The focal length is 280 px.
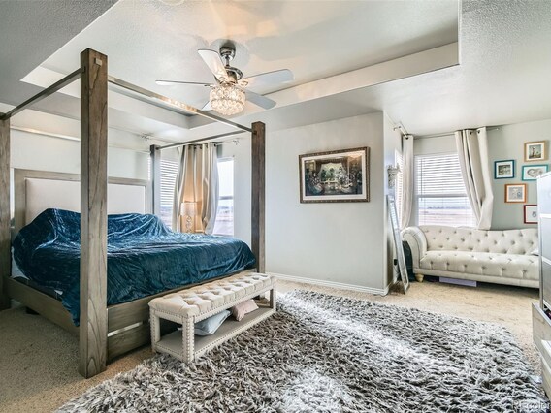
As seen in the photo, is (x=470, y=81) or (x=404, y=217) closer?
(x=470, y=81)

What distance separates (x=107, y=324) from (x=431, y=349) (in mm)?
2529

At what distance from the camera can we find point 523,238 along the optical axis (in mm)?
4521

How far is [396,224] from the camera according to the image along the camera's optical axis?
4259 millimetres

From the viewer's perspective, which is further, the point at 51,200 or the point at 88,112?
the point at 51,200

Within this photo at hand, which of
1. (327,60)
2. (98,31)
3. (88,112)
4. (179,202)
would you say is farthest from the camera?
(179,202)

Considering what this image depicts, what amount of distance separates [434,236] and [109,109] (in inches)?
215

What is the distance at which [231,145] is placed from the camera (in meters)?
5.43

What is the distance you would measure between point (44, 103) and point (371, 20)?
3735 mm

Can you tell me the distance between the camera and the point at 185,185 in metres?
5.53

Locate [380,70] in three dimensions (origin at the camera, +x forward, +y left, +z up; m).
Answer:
(3.09, -1.12, 1.45)

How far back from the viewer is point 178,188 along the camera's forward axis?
5547 millimetres

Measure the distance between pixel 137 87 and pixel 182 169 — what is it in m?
3.29

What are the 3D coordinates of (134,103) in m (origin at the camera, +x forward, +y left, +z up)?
(3.94, 2.00, 1.46)

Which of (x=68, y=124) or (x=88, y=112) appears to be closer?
(x=88, y=112)

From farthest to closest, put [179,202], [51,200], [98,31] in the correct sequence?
[179,202] → [51,200] → [98,31]

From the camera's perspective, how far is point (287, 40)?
2636mm

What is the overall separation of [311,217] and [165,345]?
291cm

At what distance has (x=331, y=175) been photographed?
4372 mm

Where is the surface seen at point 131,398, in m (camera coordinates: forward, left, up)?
(1.66, 0.86, -1.14)

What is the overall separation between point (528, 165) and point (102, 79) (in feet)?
19.5

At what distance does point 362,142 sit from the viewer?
413 cm

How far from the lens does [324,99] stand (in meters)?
3.50
